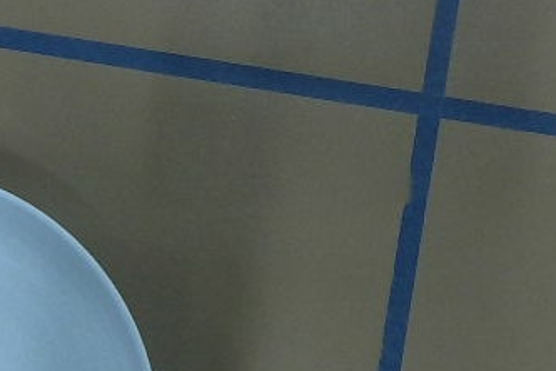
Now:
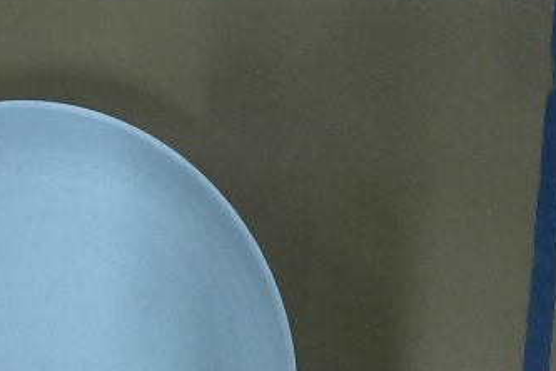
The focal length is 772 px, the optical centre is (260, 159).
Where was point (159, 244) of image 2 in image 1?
[38, 315]
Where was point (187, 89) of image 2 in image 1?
[81, 168]
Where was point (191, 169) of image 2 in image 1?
[78, 248]
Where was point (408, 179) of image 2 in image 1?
[277, 270]
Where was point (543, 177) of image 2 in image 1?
[395, 279]
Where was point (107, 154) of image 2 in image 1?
out of view
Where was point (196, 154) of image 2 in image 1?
[83, 230]
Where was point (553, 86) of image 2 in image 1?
[409, 198]
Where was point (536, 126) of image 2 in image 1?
[392, 232]
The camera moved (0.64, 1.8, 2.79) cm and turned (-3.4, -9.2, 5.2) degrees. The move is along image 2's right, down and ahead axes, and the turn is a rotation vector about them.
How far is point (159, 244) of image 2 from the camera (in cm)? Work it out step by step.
Match in image 1: (38, 315)
Lens distortion: small
Corrected for the turn = (38, 315) rotated by (3.4, 9.2, -5.2) degrees = (181, 277)
Shift in y = 277 − 244 = 33 px
Pixels from centre = 277 − 159 = 118 px
Depth = (focal length × move down − pixels from centre × move ahead) / shift = (772 × 1.8 − 118 × 2.79) / 33 = (1389.6 − 329.22) / 33 = 1060.38 / 33 = 32.1 cm
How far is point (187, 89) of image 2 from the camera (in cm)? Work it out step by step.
Match in image 1: (81, 168)
Lens distortion: small
Corrected for the turn = (81, 168) rotated by (3.4, 9.2, -5.2) degrees = (207, 133)
Shift in y = 133 − 89 = 44 px
Pixels from centre = 133 − 159 = -26 px
Depth = (focal length × move down − pixels from centre × move ahead) / shift = (772 × 1.8 − (-26) × 2.79) / 44 = (1389.6 − (-72.54)) / 44 = 1462.14 / 44 = 33.2 cm
